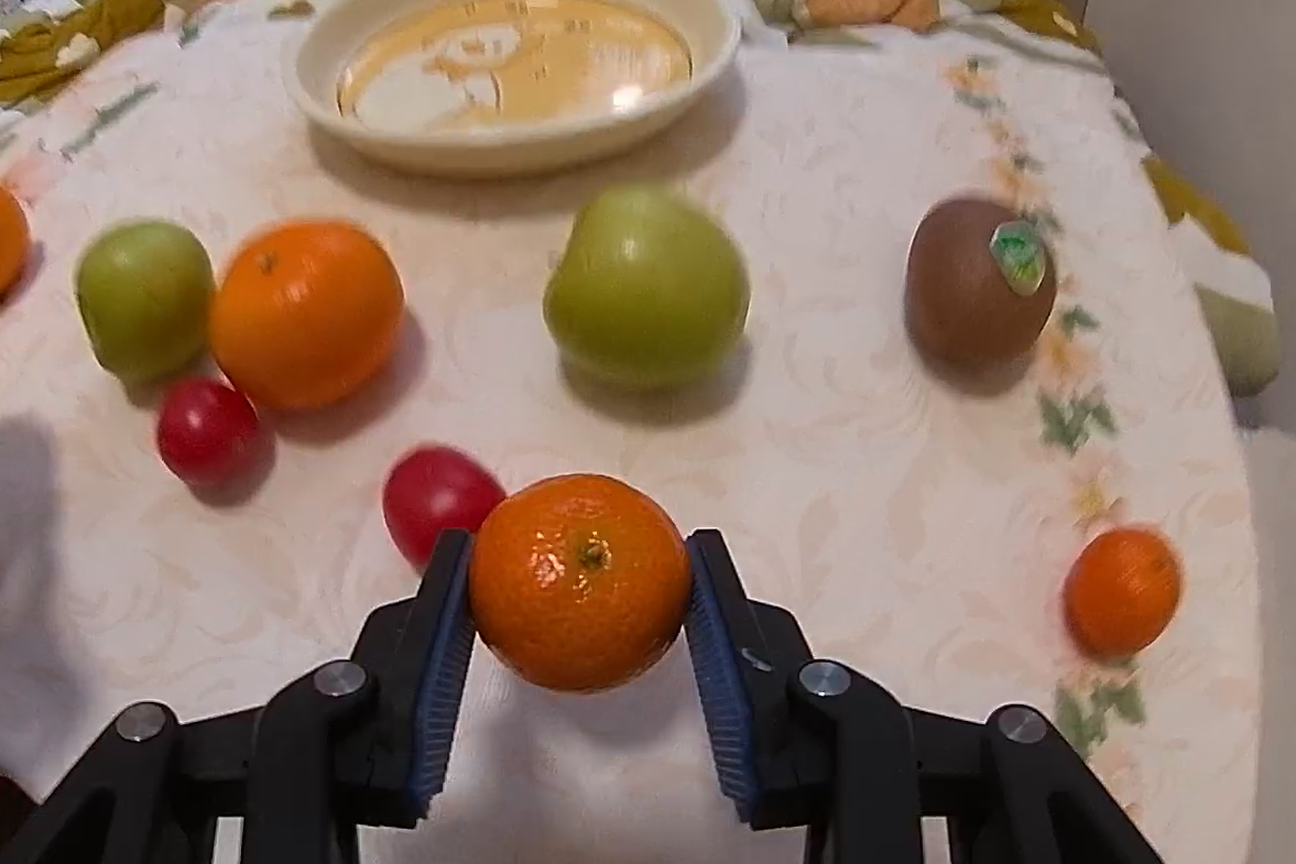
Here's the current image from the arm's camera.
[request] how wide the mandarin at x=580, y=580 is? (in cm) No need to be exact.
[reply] 3 cm
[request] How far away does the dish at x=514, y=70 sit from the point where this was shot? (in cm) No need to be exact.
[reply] 29 cm
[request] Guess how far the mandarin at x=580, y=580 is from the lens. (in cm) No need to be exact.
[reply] 10 cm
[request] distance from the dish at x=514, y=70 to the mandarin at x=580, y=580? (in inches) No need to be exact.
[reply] 10 in
